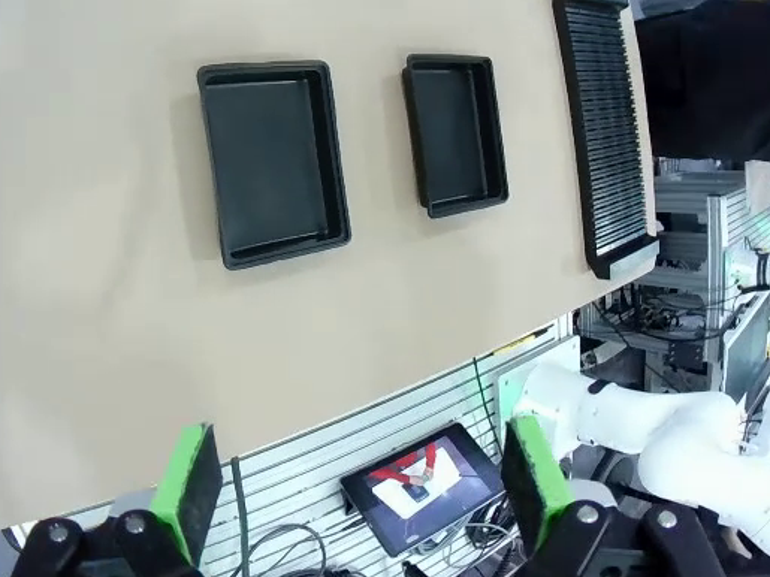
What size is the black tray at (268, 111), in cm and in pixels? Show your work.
Actual size ≈ 18.9 cm
Opposite edges: (262, 64), (288, 255)
Apparent size = √((288 − 262)² + (255 − 64)²) = 193 px
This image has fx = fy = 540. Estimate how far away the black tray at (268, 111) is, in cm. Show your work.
Depth = focal length × actual size / apparent size = 540 × 18.9 / 193 = 52.9 cm
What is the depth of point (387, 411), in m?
0.827
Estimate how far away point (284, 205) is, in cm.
54.4
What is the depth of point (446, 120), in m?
0.647
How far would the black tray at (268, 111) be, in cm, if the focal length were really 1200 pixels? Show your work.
Depth = focal length × actual size / apparent size = 1200 × 18.9 / 193 = 117.5 cm
